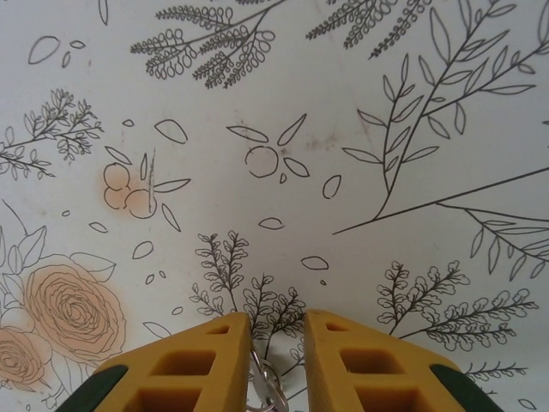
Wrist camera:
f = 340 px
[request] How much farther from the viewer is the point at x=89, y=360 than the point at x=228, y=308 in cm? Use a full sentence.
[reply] Measured from the camera, the point at x=89, y=360 sits behind the point at x=228, y=308 by 2.0 centimeters.
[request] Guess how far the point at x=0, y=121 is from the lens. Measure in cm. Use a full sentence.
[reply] The distance between the lens and the point at x=0, y=121 is 9.4 centimeters.
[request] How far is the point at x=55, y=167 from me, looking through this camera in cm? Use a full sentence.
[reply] From the lens, the point at x=55, y=167 is about 9.5 centimeters away.
